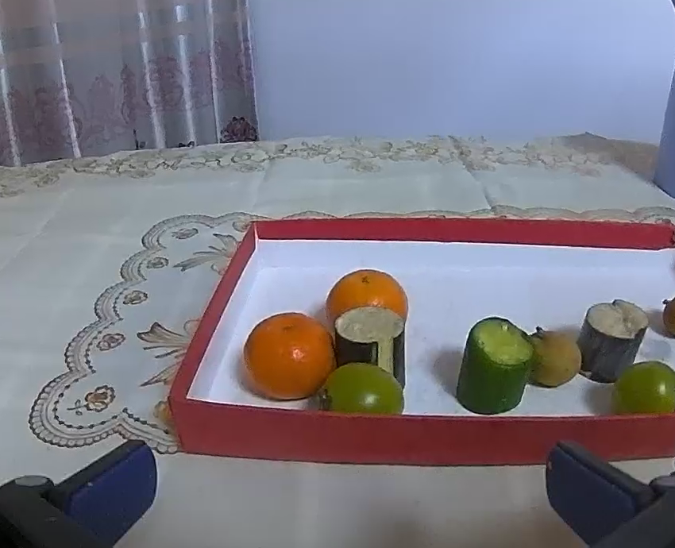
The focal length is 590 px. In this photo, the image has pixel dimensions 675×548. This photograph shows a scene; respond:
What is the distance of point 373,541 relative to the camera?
0.211 m

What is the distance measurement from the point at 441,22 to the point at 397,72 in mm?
150

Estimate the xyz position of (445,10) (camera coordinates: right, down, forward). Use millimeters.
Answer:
(217, -539, 1112)

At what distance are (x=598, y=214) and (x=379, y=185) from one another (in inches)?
7.93

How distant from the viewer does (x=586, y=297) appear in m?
0.357

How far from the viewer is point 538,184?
543mm

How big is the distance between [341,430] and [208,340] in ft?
0.320

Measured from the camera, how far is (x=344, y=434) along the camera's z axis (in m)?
0.233

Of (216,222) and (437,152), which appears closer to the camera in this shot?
(216,222)

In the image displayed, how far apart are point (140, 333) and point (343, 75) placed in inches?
41.20

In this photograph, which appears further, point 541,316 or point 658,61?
point 658,61

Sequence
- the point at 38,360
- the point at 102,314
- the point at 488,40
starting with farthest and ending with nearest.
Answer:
the point at 488,40 → the point at 102,314 → the point at 38,360

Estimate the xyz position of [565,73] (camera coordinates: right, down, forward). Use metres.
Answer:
(0.450, -0.405, 1.074)

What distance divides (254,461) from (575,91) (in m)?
1.078

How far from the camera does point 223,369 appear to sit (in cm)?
30.8

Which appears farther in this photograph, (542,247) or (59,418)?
(542,247)

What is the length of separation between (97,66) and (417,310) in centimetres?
88.2

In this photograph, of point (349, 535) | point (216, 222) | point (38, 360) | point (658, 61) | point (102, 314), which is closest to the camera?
point (349, 535)

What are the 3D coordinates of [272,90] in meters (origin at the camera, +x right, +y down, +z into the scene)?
(-0.154, -0.435, 1.356)

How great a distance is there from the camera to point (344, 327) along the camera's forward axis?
0.279m

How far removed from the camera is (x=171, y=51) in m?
1.187

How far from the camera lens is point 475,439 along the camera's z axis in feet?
0.753

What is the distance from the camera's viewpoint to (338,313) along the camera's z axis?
1.010 ft
